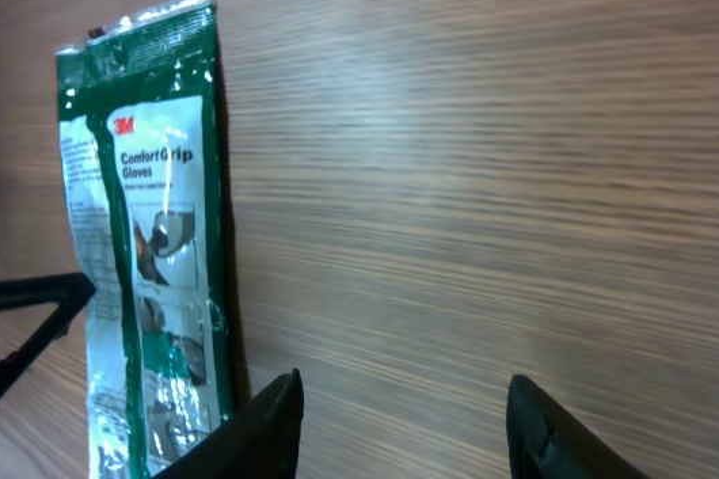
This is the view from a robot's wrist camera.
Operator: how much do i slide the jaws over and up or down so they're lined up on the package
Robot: I'd say 13.4 cm to the left and 3.4 cm up.
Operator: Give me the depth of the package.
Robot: Its depth is about 22.0 cm.
